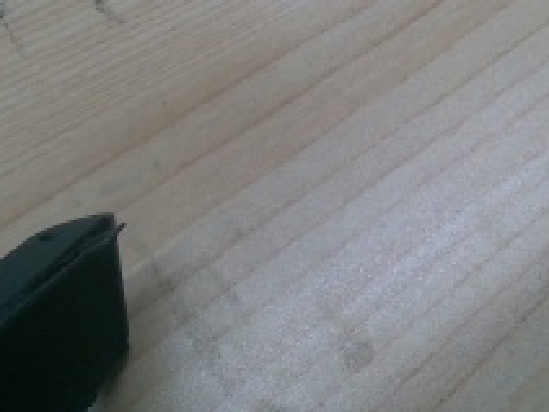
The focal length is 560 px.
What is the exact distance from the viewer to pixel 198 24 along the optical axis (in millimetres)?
137

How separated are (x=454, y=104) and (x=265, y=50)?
0.151 feet

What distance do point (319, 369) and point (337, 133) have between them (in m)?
0.051

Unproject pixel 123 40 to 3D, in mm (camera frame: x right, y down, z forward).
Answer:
(-36, -40, 140)

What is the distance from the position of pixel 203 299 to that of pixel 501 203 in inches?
2.47

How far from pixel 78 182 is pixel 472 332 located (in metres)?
0.087

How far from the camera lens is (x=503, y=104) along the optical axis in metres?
0.120

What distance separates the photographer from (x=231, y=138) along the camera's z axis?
0.126 m

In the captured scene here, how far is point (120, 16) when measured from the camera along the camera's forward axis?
0.141 meters

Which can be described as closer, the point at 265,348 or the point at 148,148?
the point at 265,348

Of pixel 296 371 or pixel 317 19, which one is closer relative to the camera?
pixel 296 371

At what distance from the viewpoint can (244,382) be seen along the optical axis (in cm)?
10.4

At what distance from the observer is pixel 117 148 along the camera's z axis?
127 millimetres

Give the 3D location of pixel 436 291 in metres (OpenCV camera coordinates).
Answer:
(0.032, 0.017, 0.107)

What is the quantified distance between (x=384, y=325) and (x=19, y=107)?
3.77 inches

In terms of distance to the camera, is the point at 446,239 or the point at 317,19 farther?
the point at 317,19

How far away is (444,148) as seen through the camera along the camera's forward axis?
0.118m

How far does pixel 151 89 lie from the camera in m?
0.130

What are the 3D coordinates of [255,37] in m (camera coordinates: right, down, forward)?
(-0.004, -0.040, 0.134)

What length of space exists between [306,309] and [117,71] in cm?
7.3

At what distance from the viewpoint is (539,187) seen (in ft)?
0.366
